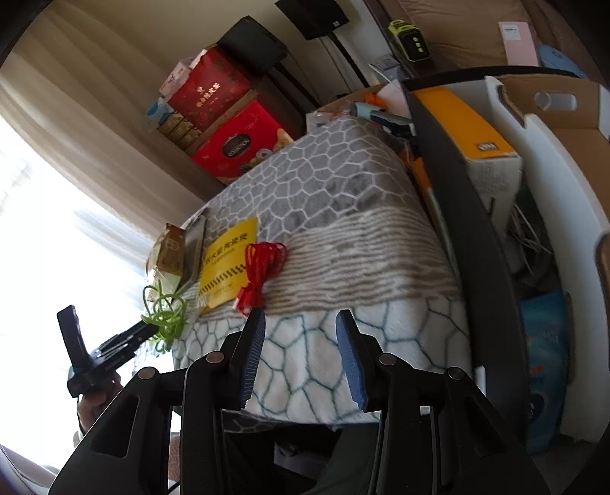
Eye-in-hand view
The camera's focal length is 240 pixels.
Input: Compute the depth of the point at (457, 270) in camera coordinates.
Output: About 7 in.
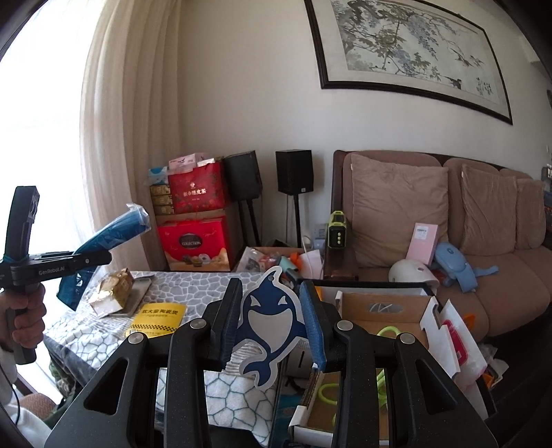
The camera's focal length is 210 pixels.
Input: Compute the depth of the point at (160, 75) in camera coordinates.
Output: About 34 in.
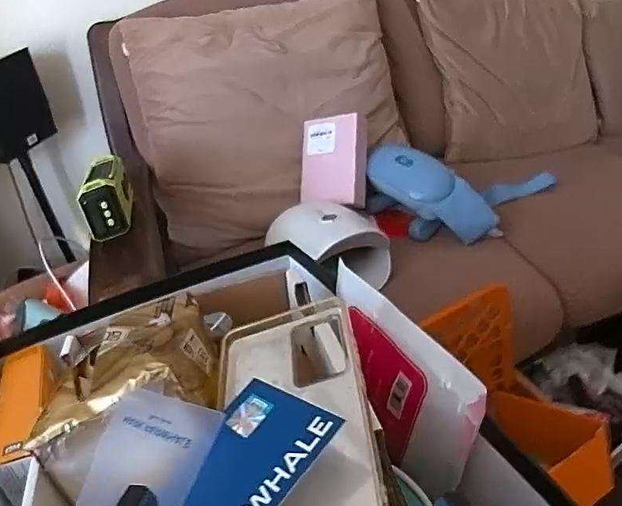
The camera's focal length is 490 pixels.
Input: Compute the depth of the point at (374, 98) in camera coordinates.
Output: About 39 in.
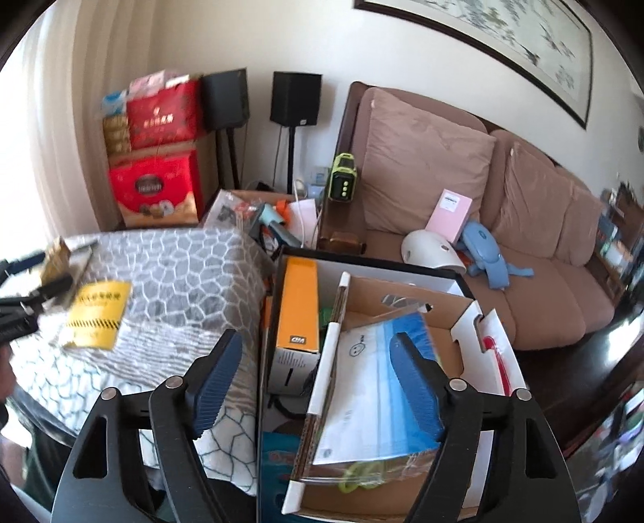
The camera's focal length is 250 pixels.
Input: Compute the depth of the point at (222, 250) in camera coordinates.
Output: About 16 in.
